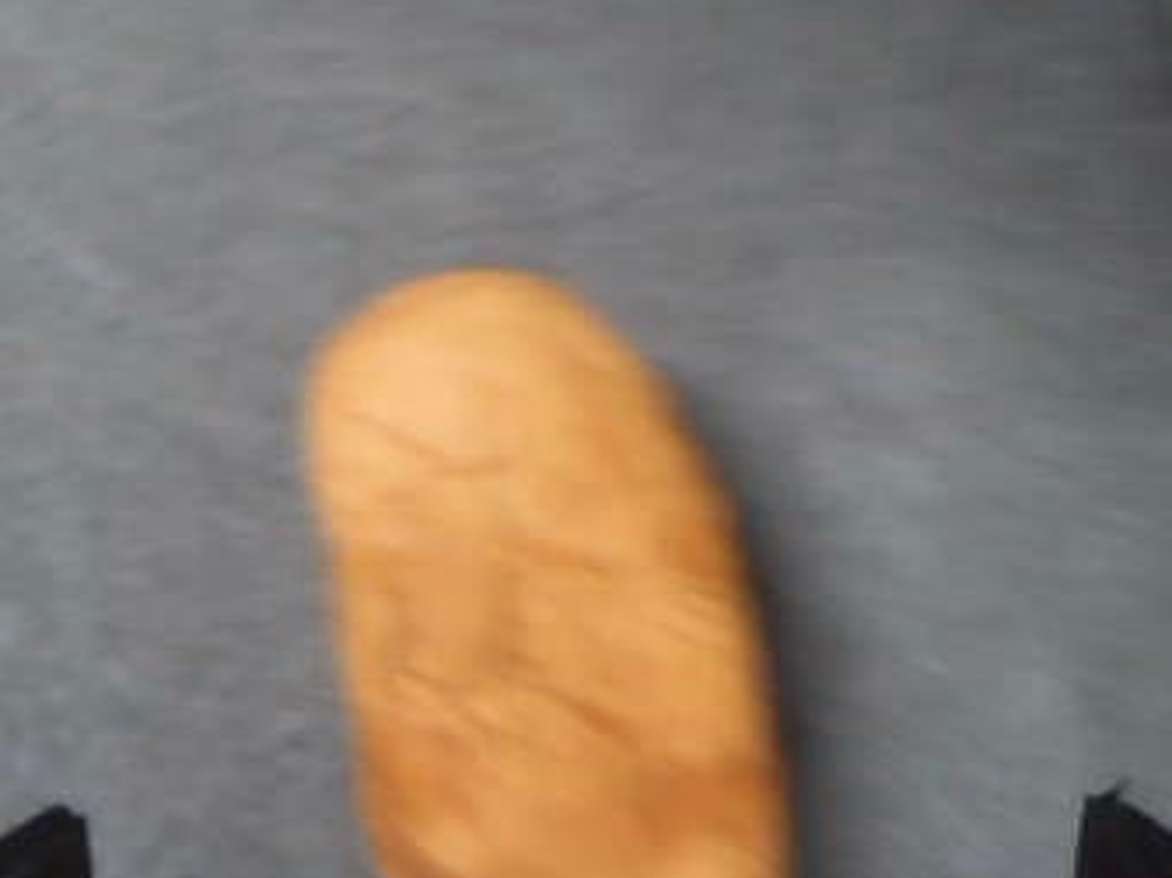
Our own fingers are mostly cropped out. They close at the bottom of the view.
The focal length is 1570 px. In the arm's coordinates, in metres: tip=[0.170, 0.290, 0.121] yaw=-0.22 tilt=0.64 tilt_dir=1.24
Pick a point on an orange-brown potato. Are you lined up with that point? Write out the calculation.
Orange-brown potato: at (568, 771)
Where the gripper would land if lowered vertically: (549, 871)
Offset right in the picture ~ 0.003 m
Offset up in the picture ~ 0.011 m
Picture right, in the arm's axes = (cos(yaw), sin(yaw)) = (cos(-0.22), sin(-0.22)) = (0.976, -0.218)
Picture up, in the arm's axes = (-sin(yaw), cos(yaw)) = (0.218, 0.976)
Move = offset right * picture right + offset up * picture up = 0.003 * (0.976, -0.218) + 0.011 * (0.218, 0.976) = (0.005, 0.010) m
Target = tip + move = (0.170, 0.290) + (0.005, 0.010) = (0.175, 0.300) m
Distance to move = sqrt(0.005**2 + 0.010**2) = 0.011 m
Lined up (within 0.02 m)? 0.011 < 0.02, so yes
